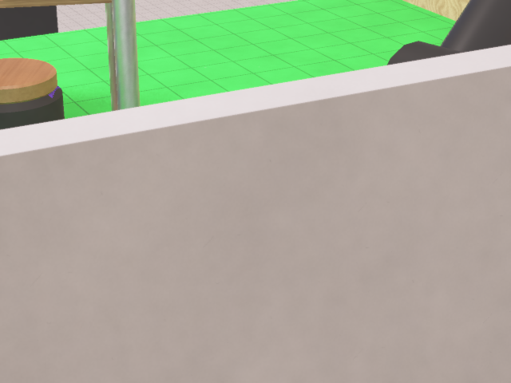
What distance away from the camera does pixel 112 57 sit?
1.137m

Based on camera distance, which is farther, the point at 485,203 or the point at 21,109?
the point at 21,109

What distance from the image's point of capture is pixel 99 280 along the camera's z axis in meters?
0.353

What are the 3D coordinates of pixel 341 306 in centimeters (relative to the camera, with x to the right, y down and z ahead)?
(2.8, 3.7, 39.8)

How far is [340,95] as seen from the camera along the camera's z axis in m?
0.370

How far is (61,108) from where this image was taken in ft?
3.274

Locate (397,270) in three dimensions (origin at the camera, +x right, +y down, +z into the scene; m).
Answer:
(0.047, 0.026, 0.404)

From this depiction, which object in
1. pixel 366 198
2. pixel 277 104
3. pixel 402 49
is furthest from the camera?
pixel 402 49

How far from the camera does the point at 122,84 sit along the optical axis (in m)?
0.887

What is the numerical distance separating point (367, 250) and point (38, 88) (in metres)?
0.619

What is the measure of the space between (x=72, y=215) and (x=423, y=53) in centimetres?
42.7

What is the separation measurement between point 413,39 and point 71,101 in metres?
0.437

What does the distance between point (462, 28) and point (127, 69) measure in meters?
0.259

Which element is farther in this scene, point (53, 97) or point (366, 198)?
point (53, 97)

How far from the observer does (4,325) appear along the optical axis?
34.4cm

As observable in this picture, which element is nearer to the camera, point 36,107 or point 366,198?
point 366,198

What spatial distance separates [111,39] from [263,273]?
0.781 meters

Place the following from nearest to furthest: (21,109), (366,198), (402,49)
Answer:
(366,198)
(402,49)
(21,109)

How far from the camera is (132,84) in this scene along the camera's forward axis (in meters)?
0.888

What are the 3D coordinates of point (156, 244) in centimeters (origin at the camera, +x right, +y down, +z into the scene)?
(-2.9, 1.6, 35.8)

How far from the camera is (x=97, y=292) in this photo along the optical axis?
1.163ft

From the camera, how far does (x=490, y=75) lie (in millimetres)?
393

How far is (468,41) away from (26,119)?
388 mm
